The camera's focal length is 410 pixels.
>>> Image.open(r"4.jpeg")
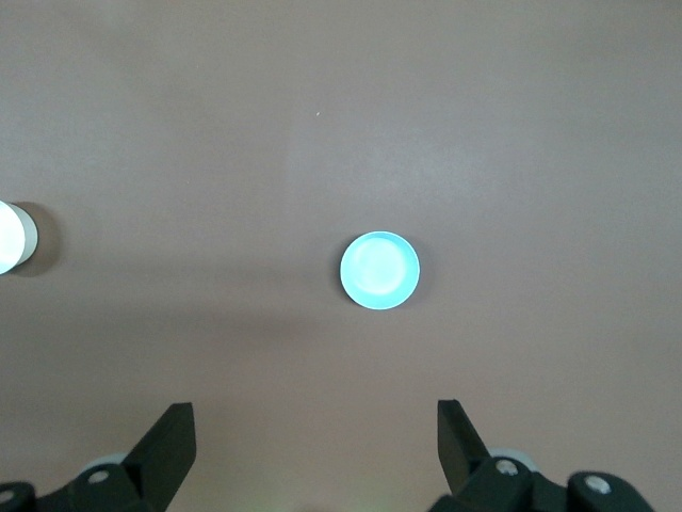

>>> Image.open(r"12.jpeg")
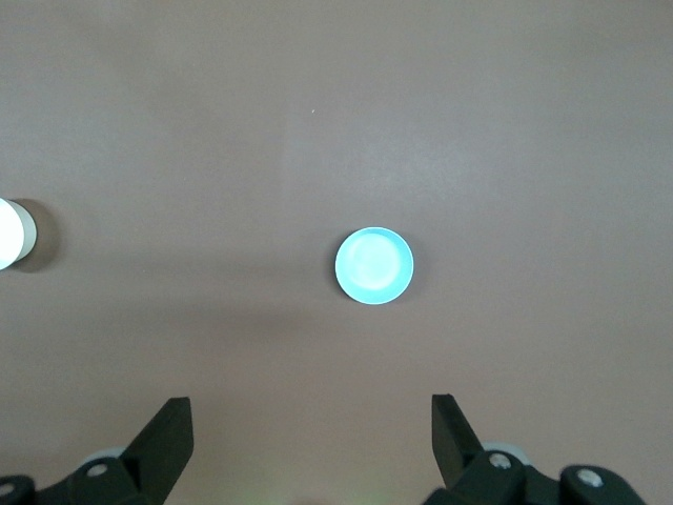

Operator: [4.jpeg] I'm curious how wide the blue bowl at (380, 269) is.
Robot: 12.4 cm.
